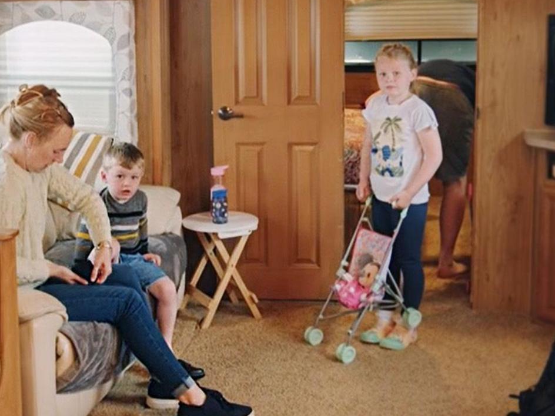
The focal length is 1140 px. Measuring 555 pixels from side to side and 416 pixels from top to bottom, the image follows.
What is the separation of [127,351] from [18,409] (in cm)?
64

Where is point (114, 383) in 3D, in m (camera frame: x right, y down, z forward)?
(-0.60, 0.65, 4.19)

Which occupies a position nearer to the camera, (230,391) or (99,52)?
(230,391)

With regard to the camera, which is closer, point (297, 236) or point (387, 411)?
point (387, 411)

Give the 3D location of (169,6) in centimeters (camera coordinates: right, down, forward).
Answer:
(-51, -95, 532)

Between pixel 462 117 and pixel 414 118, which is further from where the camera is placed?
pixel 462 117

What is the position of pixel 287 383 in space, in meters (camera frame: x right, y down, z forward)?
(0.04, 0.67, 4.35)

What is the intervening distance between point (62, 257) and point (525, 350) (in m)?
1.94

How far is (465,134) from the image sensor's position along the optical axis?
593 centimetres

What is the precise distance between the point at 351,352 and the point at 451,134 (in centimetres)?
174

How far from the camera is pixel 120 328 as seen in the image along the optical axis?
3858mm

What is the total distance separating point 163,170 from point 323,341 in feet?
3.70

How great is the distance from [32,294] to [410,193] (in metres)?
1.73

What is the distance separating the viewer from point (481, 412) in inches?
161

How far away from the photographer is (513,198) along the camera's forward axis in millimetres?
5123

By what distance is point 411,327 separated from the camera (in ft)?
15.7

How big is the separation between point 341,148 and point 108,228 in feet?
5.21

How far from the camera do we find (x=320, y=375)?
4.45m

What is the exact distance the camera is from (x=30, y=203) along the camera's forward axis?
3.71m

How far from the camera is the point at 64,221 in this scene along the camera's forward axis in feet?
15.1

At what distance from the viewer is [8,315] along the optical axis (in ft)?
10.8
